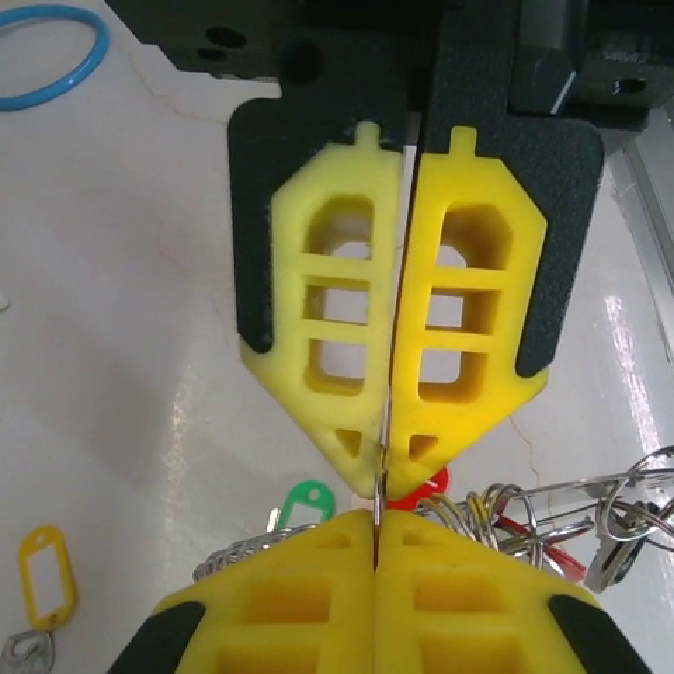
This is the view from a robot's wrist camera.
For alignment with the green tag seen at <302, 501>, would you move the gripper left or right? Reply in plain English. The lateral correction needed for the green tag seen at <302, 501> is to the left.
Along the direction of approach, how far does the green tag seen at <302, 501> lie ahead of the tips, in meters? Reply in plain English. Only counting the approach direction, the green tag seen at <302, 501> is forward of the fingertip plane by 0.125 m.
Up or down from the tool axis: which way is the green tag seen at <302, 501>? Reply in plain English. In the tool frame, pointing straight at the green tag seen at <302, 501> requires the gripper to move down.
